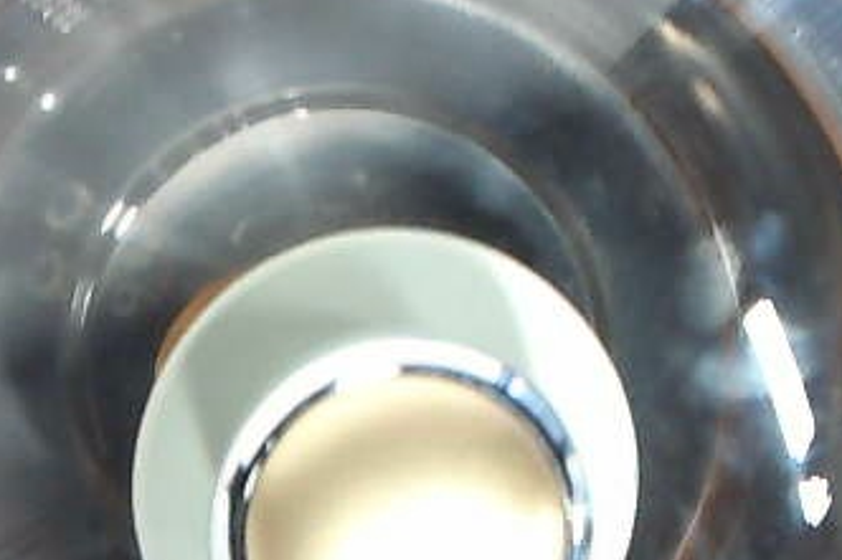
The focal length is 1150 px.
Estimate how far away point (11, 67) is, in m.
0.217
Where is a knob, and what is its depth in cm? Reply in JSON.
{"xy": [394, 502], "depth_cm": 13.5}
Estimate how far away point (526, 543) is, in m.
0.136
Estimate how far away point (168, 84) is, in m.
0.266
